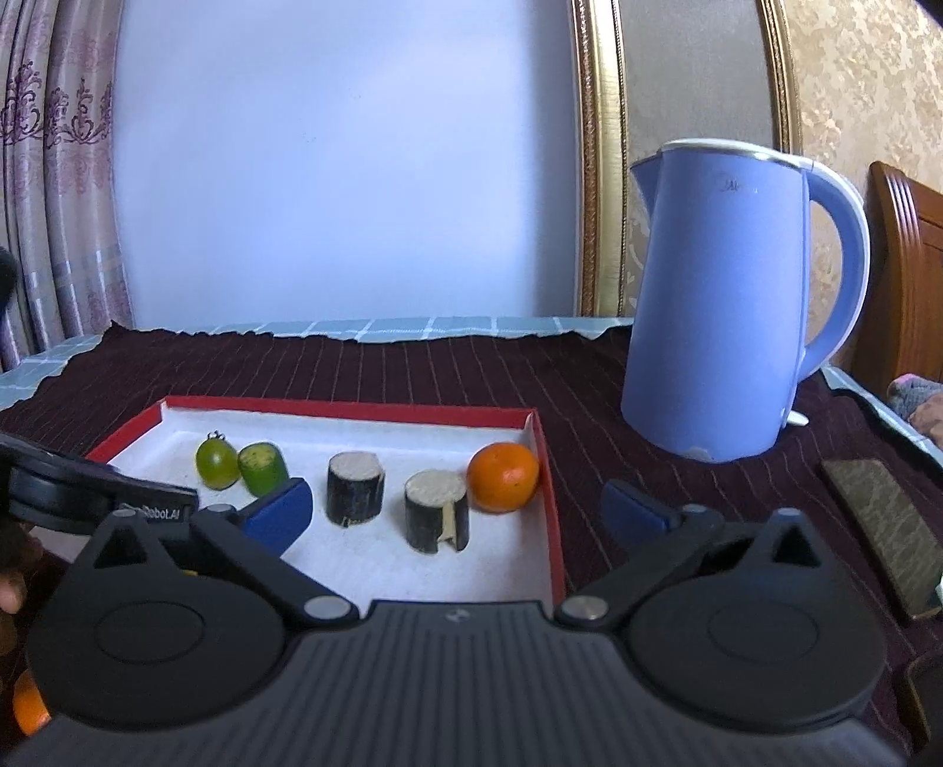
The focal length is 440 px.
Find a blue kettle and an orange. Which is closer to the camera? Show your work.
Blue kettle: at (718, 360), depth ≈ 26.5 cm
Orange: at (502, 469), depth ≈ 23.7 cm
Depths: 23.7 < 26.5
Answer: orange
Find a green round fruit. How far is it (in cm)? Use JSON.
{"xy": [217, 462], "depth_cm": 25.7}
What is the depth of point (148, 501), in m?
0.139
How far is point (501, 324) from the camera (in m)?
0.605
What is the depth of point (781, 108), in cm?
48.5
